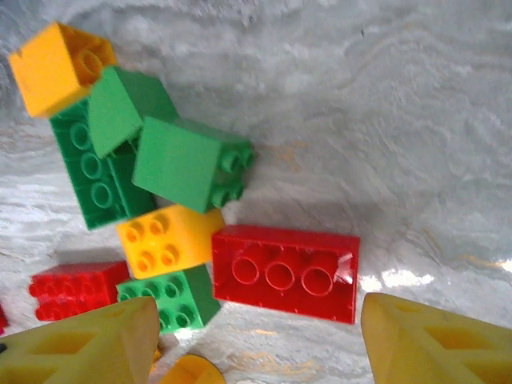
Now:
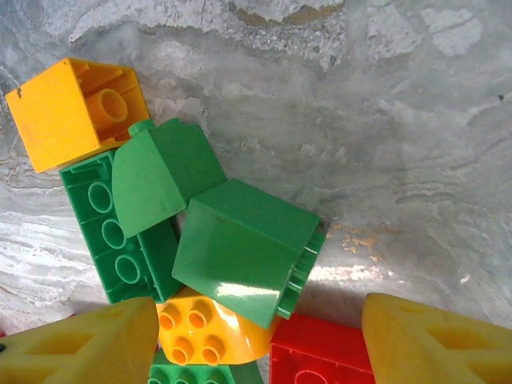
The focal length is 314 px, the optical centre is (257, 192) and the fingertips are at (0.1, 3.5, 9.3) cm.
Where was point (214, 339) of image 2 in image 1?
[171, 247]
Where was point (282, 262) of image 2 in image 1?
[212, 155]
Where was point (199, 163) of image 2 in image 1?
[155, 97]
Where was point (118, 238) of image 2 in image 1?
[94, 170]
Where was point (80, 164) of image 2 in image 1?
[66, 110]
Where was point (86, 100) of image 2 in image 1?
[69, 53]
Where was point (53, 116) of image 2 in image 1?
[45, 68]
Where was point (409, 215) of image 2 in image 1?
[313, 130]
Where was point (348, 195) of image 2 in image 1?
[269, 120]
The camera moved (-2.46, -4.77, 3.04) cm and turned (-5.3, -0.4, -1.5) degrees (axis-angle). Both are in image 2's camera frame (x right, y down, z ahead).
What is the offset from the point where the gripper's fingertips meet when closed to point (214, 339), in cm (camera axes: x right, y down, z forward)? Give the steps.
In image 1: (171, 247)
Lens distortion: small
Without the rotation = (171, 247) rotated by (5.3, 0.4, 1.5) degrees = (173, 215)
Shift in y = 215 - 339 = -124 px
Pixels from centre = 215 - 192 = 23 px
Depth = (focal length * move down - pixels from centre * move ahead) / shift = (314 * (-4.77) - 23 * 3.04) / (-124) = (-1497.78 - 69.92) / (-124) = -1567.7 / (-124) = 12.6 cm
Right of the camera = (x - centre x) * depth / focal length = (214 - 257) * 12.6 / 314 = -1.7 cm
Down from the camera = (y - centre y) * depth / focal length = (339 - 192) * 12.6 / 314 = 5.9 cm
Offset = (right, down, depth) - fingertips = (-1.7, 5.9, 12.6) - (0.1, 3.5, 9.3) = (-1.8, 2.4, 3.3) cm
Between the fingers? no
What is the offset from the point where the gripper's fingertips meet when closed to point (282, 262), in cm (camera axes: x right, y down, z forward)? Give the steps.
In image 1: (212, 155)
Lens distortion: small
Without the rotation = (212, 155) rotated by (5.3, 0.4, 1.5) degrees = (215, 124)
Shift in y = 124 - 262 = -138 px
Pixels from centre = 124 - 192 = -68 px
Depth = (focal length * move down - pixels from centre * move ahead) / shift = (314 * (-4.77) - (-68) * 3.04) / (-138) = (-1497.78 - (-206.72)) / (-138) = -1291.06 / (-138) = 9.4 cm
Right of the camera = (x - centre x) * depth / focal length = (282 - 257) * 9.4 / 314 = 0.7 cm
Down from the camera = (y - centre y) * depth / focal length = (262 - 192) * 9.4 / 314 = 2.1 cm
Offset = (right, down, depth) - fingertips = (0.7, 2.1, 9.4) - (0.1, 3.5, 9.3) = (0.6, -1.4, 0.1) cm
Between the fingers? maybe
